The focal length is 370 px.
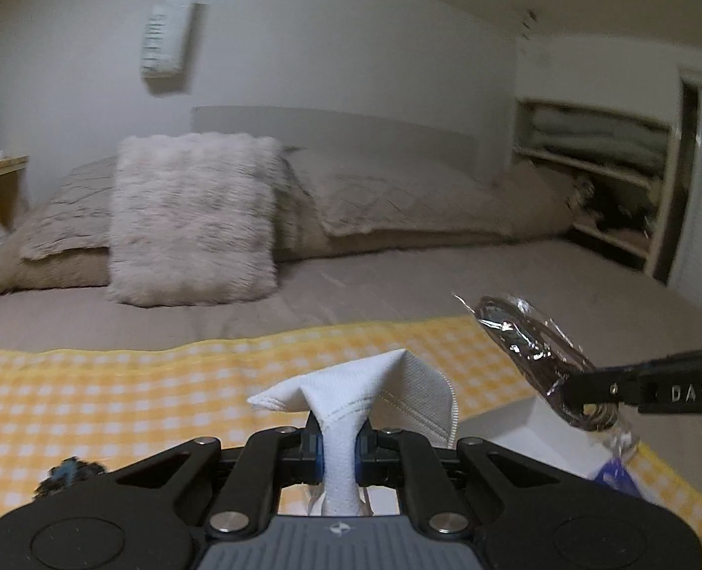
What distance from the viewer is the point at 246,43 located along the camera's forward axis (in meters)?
0.98

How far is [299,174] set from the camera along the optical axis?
3.470ft

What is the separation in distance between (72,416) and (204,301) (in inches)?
14.15

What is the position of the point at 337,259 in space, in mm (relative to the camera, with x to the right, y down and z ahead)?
(-35, -67, 985)

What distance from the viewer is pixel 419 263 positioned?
99.3 centimetres

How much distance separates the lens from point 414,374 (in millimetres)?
144

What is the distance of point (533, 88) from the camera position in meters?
1.41

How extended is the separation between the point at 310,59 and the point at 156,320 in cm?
98.2

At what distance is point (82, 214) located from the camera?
2.189 feet

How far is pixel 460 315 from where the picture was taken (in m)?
0.74

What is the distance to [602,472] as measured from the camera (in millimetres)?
273

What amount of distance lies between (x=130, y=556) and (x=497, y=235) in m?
1.30

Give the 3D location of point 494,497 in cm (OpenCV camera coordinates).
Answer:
(3.0, 4.3, 6.4)

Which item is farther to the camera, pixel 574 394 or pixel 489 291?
pixel 489 291

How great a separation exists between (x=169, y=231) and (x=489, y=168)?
1.45 m

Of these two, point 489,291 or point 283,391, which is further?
point 489,291

